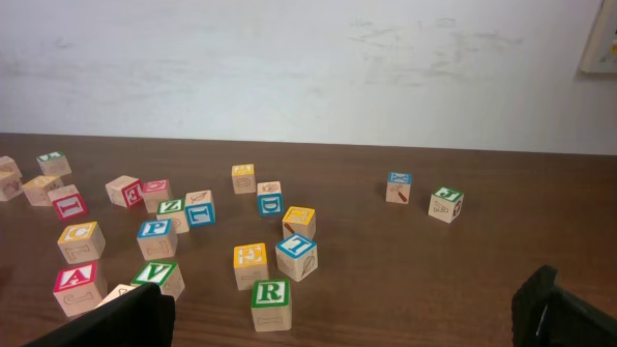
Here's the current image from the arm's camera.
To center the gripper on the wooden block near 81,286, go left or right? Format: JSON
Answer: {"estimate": "left"}
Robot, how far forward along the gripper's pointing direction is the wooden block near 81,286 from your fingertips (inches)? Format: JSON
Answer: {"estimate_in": 6.0}
